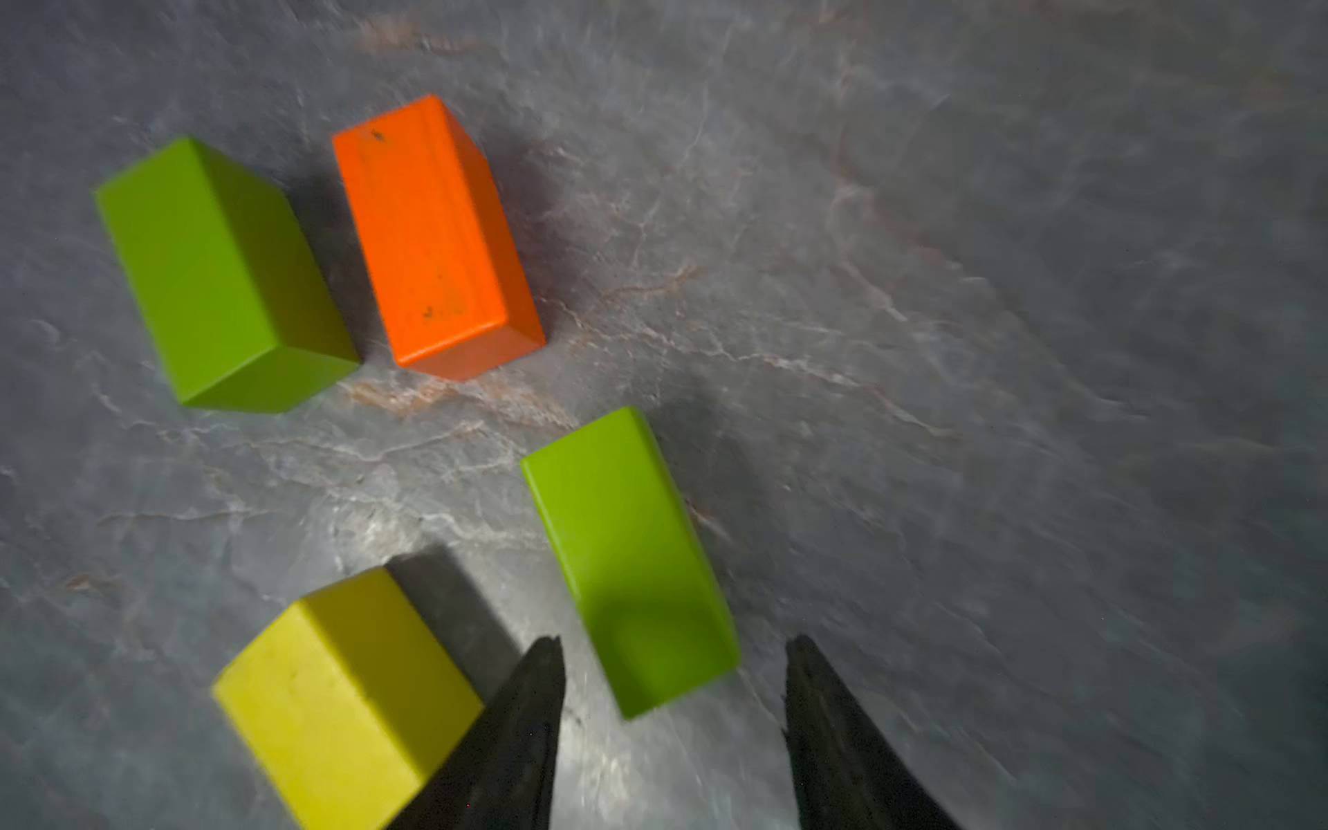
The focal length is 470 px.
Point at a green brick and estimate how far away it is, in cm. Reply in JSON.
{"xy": [626, 546], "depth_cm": 10.6}
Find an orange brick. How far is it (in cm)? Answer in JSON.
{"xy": [431, 236], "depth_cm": 11.3}
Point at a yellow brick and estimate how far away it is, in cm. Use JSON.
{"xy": [338, 696], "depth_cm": 10.8}
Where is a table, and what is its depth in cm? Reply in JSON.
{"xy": [1006, 360], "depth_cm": 13.3}
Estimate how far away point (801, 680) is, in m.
0.085
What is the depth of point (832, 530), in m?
0.131
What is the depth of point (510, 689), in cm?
7.8
